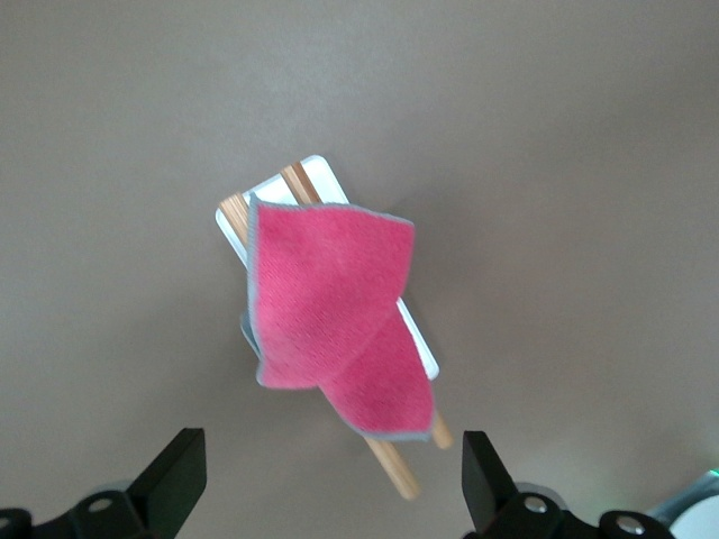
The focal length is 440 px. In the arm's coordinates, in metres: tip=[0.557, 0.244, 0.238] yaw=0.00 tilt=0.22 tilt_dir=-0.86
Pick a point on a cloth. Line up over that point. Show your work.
Cloth: at (331, 316)
Spot straight below the gripper: (321, 338)
Error right in the image ≈ 0.006 m
Error up in the image ≈ 0.012 m
Image right, in the arm's axes = (cos(yaw), sin(yaw)) = (cos(0.00), sin(0.00)) = (1.000, 0.000)
Image up, in the arm's axes = (-sin(yaw), cos(yaw)) = (0.000, 1.000)
Move = error right · image right + error up · image up = 0.006 · (1.000, 0.000) + 0.012 · (0.000, 1.000) = (0.006, 0.012) m
Goal = tip + move = (0.557, 0.244) + (0.006, 0.012) = (0.563, 0.256) m
Length of the move = √(0.006² + 0.012²) = 0.013 m
Lined up to begin with (within 0.02 m)? 0.013 < 0.02, so yes
